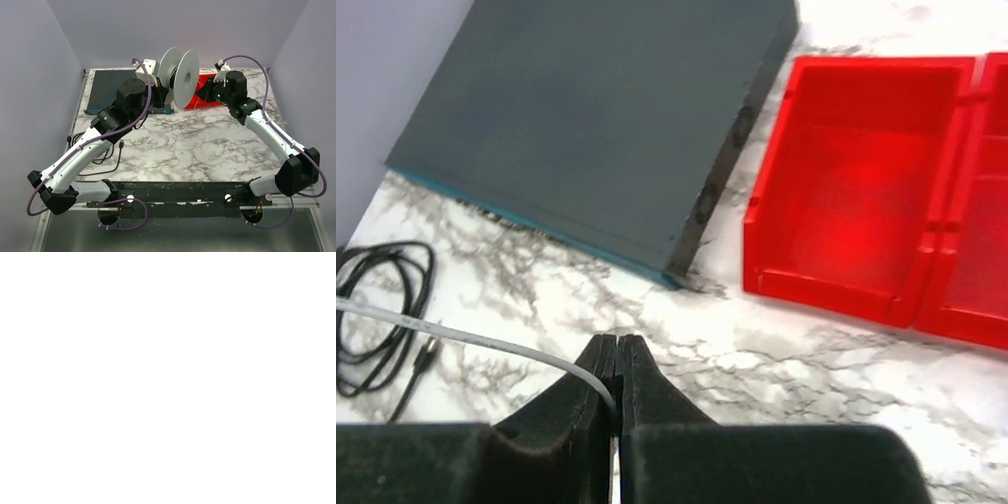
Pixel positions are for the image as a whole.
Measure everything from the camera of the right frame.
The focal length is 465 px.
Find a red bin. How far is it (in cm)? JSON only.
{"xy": [860, 177], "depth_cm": 38.1}
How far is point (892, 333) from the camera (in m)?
0.343
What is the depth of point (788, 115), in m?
0.340
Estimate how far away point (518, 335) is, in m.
0.487
